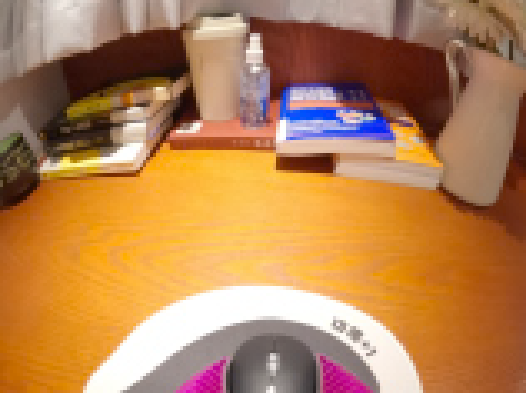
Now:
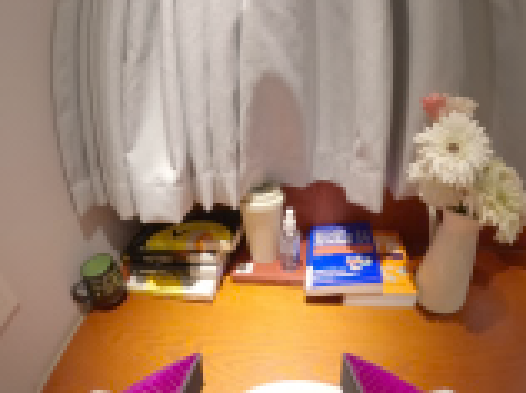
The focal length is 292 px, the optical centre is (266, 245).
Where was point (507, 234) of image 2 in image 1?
out of view
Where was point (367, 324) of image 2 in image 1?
[375, 203]
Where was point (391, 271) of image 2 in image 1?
[401, 137]
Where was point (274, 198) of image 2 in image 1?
[234, 22]
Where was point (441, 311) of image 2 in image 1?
[473, 200]
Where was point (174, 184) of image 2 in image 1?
out of view
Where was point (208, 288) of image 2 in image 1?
[133, 153]
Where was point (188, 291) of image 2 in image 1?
[106, 161]
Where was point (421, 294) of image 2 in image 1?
[446, 171]
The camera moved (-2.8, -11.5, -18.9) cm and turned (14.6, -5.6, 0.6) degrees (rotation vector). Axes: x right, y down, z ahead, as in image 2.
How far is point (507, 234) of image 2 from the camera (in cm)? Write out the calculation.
Same point in image 1: out of view, so can't triangulate
Estimated depth ≈ 30.8 cm
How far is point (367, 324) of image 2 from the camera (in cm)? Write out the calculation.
Same point in image 1: (375, 203)
Lens distortion: too large to triangulate
Estimated depth ≈ 50.3 cm
